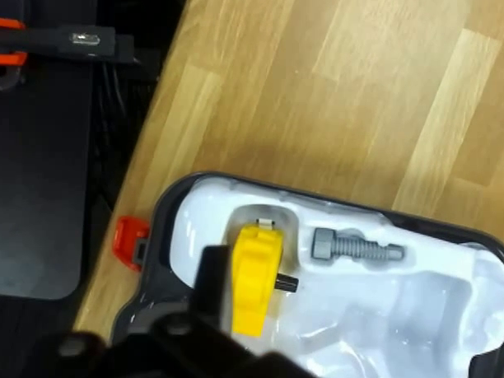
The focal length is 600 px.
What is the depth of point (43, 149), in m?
0.395
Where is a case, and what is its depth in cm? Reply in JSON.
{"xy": [440, 231], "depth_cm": 35.0}
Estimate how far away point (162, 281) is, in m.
0.362
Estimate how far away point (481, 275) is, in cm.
35.0
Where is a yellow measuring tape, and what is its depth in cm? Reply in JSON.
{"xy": [256, 277], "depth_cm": 34.0}
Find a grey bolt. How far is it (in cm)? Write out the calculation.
Position in the image: (359, 247)
Endpoints: (311, 244), (400, 246)
Apparent span = √((400 - 311)² + (246 - 244)²) = 89 px
True span ≈ 5.2 cm
Distance = focal length · true span / apparent span = 600 · 5.2 / 89 = 35.1 cm
